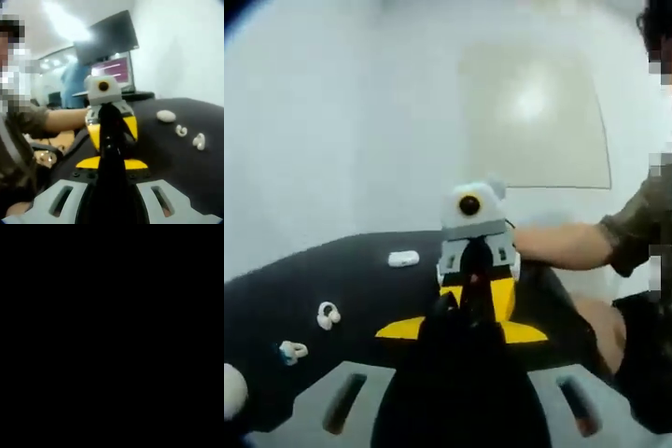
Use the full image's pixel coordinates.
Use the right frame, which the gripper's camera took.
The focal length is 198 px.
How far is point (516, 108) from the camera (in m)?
0.615
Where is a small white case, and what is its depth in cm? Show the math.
Position in the image: (403, 258)
Opposite edges: (387, 260), (419, 257)
Apparent size = sqrt((419 - 387)^2 + (260 - 257)^2) = 32 px
Physical size: about 5.9 cm
Depth = focal length * physical size / apparent size = 198 * 5.9 / 32 = 36.5 cm
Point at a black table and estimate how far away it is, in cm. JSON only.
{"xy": [363, 280], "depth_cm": 27.9}
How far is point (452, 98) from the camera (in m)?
0.641
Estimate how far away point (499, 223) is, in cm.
23.0
